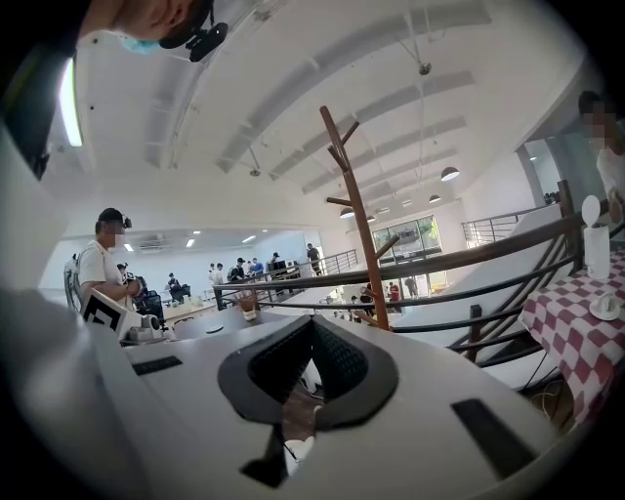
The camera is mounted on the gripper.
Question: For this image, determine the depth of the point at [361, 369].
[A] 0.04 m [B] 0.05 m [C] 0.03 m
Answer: B

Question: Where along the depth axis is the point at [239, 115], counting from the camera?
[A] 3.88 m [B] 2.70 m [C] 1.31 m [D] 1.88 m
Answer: D

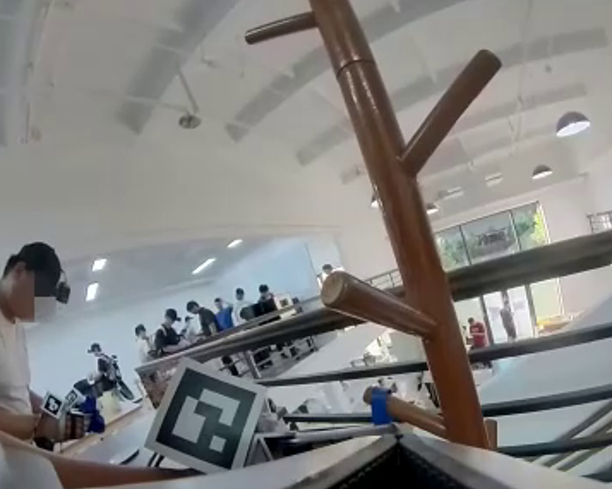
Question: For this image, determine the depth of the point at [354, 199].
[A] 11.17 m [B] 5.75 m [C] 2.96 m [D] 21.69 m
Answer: B

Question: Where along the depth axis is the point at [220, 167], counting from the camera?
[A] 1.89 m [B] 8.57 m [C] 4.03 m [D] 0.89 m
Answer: C

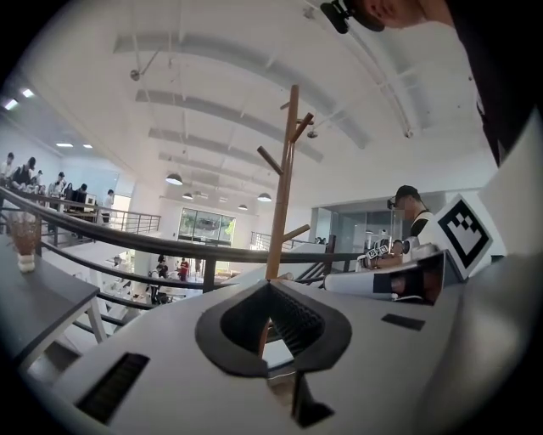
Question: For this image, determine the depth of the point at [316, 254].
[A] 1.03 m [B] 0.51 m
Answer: A

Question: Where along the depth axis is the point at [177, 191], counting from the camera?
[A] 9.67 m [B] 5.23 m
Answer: B

